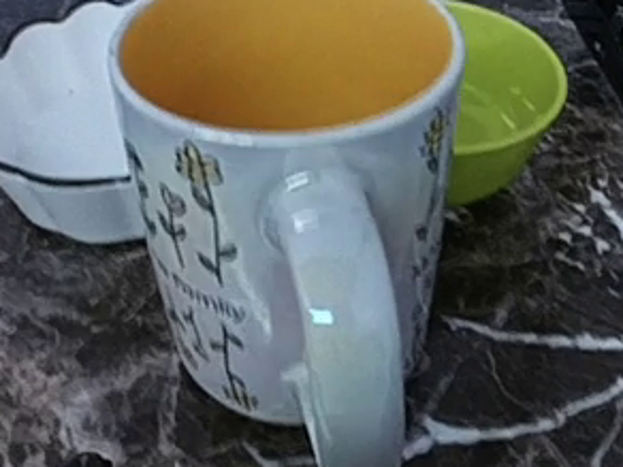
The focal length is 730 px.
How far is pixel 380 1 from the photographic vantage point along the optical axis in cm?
19.9

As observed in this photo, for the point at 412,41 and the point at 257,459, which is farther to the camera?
the point at 257,459

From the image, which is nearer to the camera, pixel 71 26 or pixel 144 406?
pixel 144 406

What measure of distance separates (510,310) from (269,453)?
103 millimetres

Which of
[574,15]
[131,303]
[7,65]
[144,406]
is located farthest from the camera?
[574,15]

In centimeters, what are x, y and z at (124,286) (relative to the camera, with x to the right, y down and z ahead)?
(-7.1, 2.1, 27.4)

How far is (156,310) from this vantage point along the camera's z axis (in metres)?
0.266

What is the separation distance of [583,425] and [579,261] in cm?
7.6

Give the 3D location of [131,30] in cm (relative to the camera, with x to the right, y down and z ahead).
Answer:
(-4.7, -5.0, 17.8)

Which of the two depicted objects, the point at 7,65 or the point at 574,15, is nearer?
the point at 7,65

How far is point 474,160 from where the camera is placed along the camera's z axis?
0.256 meters

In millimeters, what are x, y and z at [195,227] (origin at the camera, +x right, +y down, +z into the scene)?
(-27, -1, 168)

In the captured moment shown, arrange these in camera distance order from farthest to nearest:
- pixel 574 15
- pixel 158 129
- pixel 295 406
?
pixel 574 15 > pixel 295 406 > pixel 158 129

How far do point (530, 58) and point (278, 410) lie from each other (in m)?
0.186

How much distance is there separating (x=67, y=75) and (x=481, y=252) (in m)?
0.212

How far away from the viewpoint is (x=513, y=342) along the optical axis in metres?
0.252

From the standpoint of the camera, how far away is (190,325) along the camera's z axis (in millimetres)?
204

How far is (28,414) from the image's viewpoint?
0.234 meters

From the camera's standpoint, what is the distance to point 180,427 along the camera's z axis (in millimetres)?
232

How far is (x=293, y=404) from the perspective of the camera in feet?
0.693

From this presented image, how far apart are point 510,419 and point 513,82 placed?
15.3 cm

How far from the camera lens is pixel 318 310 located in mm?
135

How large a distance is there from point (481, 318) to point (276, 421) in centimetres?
8.6
